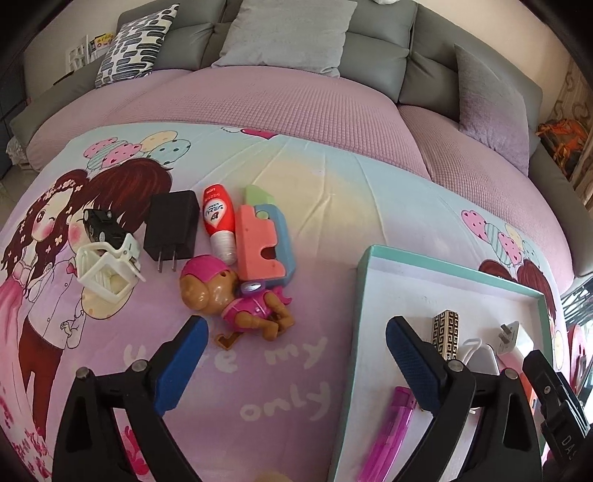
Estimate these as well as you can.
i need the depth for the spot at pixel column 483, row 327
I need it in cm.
About 16.3cm.
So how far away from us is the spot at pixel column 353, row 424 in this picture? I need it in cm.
About 11.9cm.
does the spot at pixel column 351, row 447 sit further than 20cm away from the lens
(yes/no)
No.
